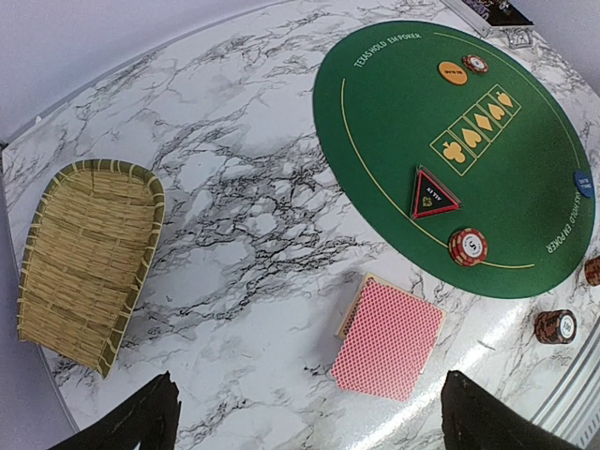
Okay, the black triangular marker near (432,193) versus the pink-backed card deck near (389,337): which one's closer to the camera? The pink-backed card deck is closest.
Does the orange disc near (453,72) fall at a range of less than 900 mm from the camera? Yes.
Work out how far point (457,305) is from the camera's viewpoint. The depth is 299 mm.
What's the depth to point (85,75)? 366 mm or so.
Can you measure the black triangular marker near (432,193) to the orange disc near (453,72)? Best guess: 237 mm.
Depth reading at point (390,412)? Approximately 261 mm.
How far does the camera sit from point (129,312)? It's roughly 242 mm from the lens.
